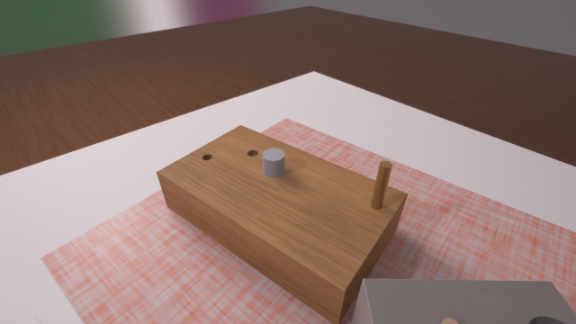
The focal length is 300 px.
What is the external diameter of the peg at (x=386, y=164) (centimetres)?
1.0

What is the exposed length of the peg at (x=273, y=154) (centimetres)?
2.1

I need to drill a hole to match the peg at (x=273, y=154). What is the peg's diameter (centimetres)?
2.2

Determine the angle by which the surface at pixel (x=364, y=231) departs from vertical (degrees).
90

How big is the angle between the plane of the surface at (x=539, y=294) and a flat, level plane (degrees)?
0

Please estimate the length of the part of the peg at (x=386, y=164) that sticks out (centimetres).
4.7

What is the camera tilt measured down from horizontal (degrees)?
36

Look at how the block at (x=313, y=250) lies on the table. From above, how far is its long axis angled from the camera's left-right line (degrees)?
37

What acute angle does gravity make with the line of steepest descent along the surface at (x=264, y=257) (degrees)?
0

